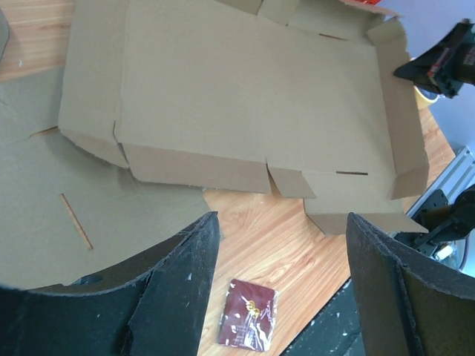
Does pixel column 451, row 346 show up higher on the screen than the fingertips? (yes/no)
no
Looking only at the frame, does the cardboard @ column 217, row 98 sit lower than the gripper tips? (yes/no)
no
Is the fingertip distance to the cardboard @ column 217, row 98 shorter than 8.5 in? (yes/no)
no
